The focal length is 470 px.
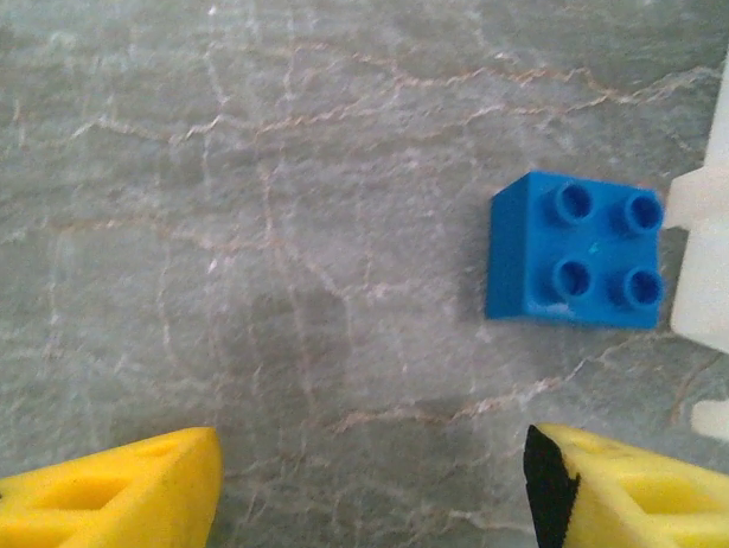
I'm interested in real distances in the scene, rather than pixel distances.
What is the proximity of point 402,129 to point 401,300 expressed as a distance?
0.141ft

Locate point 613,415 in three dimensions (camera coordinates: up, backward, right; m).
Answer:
(-0.036, -0.116, 0.063)

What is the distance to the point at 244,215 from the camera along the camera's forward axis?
0.11 meters

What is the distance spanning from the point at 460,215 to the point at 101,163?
0.08 m

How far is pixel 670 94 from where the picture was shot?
13.3cm

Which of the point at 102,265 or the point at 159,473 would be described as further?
the point at 102,265

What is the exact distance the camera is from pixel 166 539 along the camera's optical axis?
0.07m

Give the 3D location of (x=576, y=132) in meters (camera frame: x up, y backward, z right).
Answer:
(0.038, -0.126, 0.057)

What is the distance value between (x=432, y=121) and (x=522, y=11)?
1.72 inches

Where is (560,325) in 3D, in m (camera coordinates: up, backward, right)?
(-0.013, -0.117, 0.049)

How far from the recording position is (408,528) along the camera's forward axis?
10.4cm

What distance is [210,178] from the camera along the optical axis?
10.7 cm

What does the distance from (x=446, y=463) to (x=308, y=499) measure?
1.27 inches

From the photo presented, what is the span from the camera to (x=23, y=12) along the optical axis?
0.344ft

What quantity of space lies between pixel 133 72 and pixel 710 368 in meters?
0.16

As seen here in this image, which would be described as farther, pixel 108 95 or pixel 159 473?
pixel 108 95

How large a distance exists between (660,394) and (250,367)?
104 millimetres

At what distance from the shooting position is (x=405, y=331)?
11.0cm

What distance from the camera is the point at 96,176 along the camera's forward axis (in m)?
0.10

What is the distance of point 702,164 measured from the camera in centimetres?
13.1

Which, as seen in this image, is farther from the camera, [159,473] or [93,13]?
[93,13]
